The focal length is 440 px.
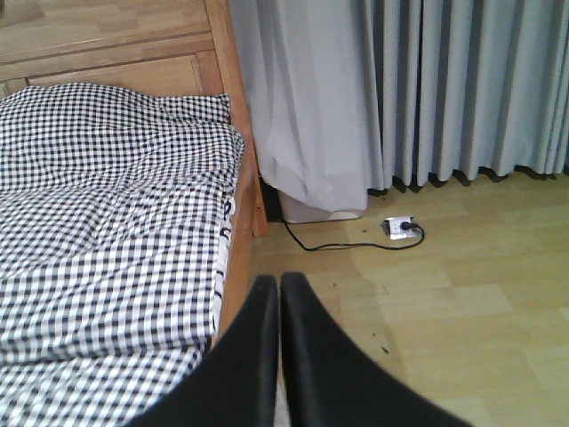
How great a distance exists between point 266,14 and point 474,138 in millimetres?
951

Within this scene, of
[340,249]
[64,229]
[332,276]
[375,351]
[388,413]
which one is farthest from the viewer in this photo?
[340,249]

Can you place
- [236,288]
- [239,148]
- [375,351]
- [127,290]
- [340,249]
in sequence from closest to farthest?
[127,290] → [236,288] → [375,351] → [239,148] → [340,249]

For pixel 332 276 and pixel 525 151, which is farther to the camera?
pixel 525 151

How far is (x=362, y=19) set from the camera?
1556 millimetres

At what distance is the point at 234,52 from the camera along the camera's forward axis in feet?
4.685

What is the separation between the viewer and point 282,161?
1.636 m

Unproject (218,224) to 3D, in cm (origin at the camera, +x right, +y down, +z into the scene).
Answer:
(-11.7, 6.1, 90.4)

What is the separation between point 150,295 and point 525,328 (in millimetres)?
1047

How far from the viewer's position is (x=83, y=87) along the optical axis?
1.397 m

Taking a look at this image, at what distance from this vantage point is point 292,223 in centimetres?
182.3

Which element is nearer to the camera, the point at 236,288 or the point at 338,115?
the point at 236,288

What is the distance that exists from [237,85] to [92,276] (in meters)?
0.899

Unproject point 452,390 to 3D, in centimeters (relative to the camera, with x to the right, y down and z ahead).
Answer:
(43.7, 48.2, 110.5)

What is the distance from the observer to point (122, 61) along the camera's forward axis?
144.6cm

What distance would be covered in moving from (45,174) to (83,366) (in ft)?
2.389

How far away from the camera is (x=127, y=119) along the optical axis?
135.9 centimetres

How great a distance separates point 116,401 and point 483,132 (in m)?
1.660

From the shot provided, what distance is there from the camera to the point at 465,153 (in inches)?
72.74

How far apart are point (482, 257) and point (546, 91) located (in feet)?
2.355

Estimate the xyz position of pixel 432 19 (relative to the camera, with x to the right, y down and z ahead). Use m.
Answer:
(0.543, -0.609, 1.548)

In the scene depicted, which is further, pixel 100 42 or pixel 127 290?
pixel 100 42

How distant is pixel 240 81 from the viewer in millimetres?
1475
